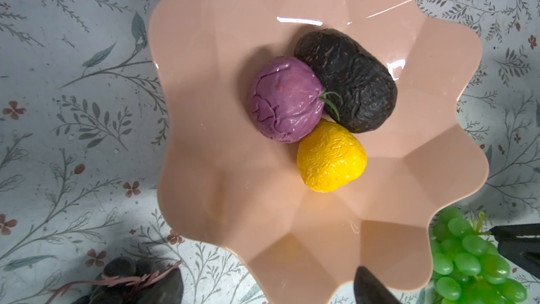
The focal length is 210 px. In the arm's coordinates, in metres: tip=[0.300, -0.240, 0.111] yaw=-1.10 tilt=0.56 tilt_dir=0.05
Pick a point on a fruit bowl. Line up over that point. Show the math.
Fruit bowl: at (236, 199)
Going straight down, the gripper lands at: (246, 242)
Gap right in the image: about -0.005 m
Gap up in the image: about 0.025 m
Image right, in the arm's axes = (cos(yaw), sin(yaw)) = (cos(-1.10), sin(-1.10)) = (0.454, -0.891)
Image up, in the arm's axes = (-sin(yaw), cos(yaw)) = (0.891, 0.454)
Move = gap right * image right + gap up * image up = -0.005 * (0.454, -0.891) + 0.025 * (0.891, 0.454) = (0.020, 0.016) m
Goal = tip + move = (0.300, -0.240) + (0.020, 0.016) = (0.320, -0.224) m
Length of the move = sqrt(0.020^2 + 0.016^2) = 0.026 m
Lined up already (within 0.02 m)? 0.026 >= 0.02, so no
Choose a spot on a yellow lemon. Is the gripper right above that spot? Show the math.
Yellow lemon: at (331, 155)
Going straight down, the gripper lands at: (246, 242)
Gap right in the image: about 0.060 m
Gap up in the image: about 0.054 m
Image right, in the arm's axes = (cos(yaw), sin(yaw)) = (cos(-1.10), sin(-1.10)) = (0.454, -0.891)
Image up, in the arm's axes = (-sin(yaw), cos(yaw)) = (0.891, 0.454)
Move = gap right * image right + gap up * image up = 0.060 * (0.454, -0.891) + 0.054 * (0.891, 0.454) = (0.075, -0.029) m
Goal = tip + move = (0.300, -0.240) + (0.075, -0.029) = (0.375, -0.269) m
Length of the move = sqrt(0.075^2 + (-0.029)^2) = 0.080 m
Lined up (within 0.02 m)? 0.080 >= 0.02, so no
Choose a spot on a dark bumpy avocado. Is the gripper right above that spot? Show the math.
Dark bumpy avocado: at (352, 74)
Going straight down, the gripper lands at: (246, 242)
Gap right in the image: about 0.075 m
Gap up in the image: about 0.108 m
Image right, in the arm's axes = (cos(yaw), sin(yaw)) = (cos(-1.10), sin(-1.10)) = (0.454, -0.891)
Image up, in the arm's axes = (-sin(yaw), cos(yaw)) = (0.891, 0.454)
Move = gap right * image right + gap up * image up = 0.075 * (0.454, -0.891) + 0.108 * (0.891, 0.454) = (0.130, -0.018) m
Goal = tip + move = (0.300, -0.240) + (0.130, -0.018) = (0.430, -0.258) m
Length of the move = sqrt(0.130^2 + (-0.018)^2) = 0.131 m
Lined up (within 0.02 m)? 0.131 >= 0.02, so no
